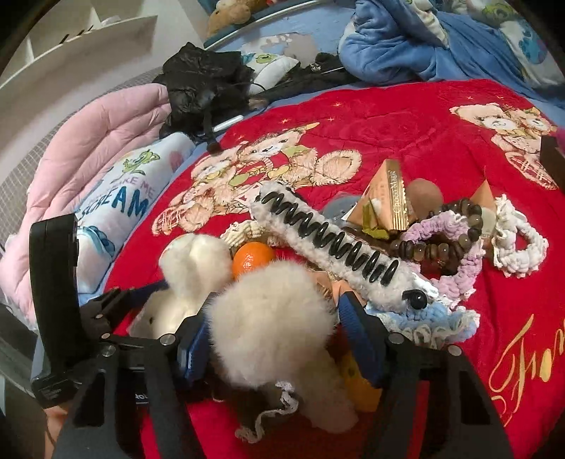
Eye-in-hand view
| depth difference (the surface at (x=117, y=271) farther than the surface at (x=235, y=364)) | 19 cm |
| beige fluffy pompom toy (x, y) | (x=272, y=317) |
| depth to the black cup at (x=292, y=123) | Not visible |
| the orange at (x=253, y=259) camera distance | 15 cm |
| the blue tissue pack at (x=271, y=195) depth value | Not in this picture |
